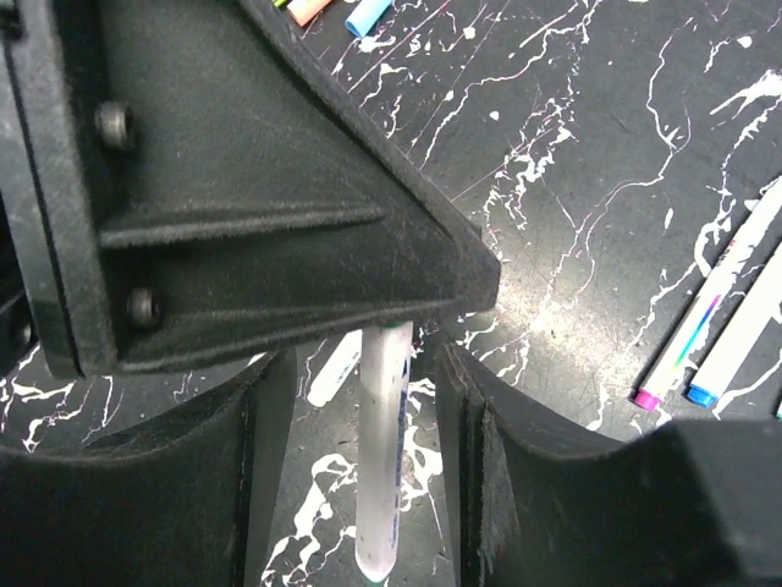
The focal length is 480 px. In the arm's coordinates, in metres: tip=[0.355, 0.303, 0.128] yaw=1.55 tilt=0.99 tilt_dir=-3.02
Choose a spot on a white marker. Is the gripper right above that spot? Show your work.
White marker: pixel (666, 373)
Going straight down, the gripper lands at: (365, 352)
Offset right in the image ≈ 0.122 m
Offset up in the image ≈ -0.011 m
Image right, in the arm's axes = (cos(yaw), sin(yaw)) = (cos(1.55), sin(1.55)) = (0.021, 1.000)
Image up, in the arm's axes = (-sin(yaw), cos(yaw)) = (-1.000, 0.021)
Move = offset right × image right + offset up × image up = 0.122 × (0.021, 1.000) + (-0.011) × (-1.000, 0.021) = (0.014, 0.122) m
Goal = tip + move = (0.355, 0.303) + (0.014, 0.122) = (0.369, 0.425) m
Distance to move = √(0.014² + 0.122²) = 0.123 m
Lined up (within 0.02 m)? 0.123 ≥ 0.02, so no
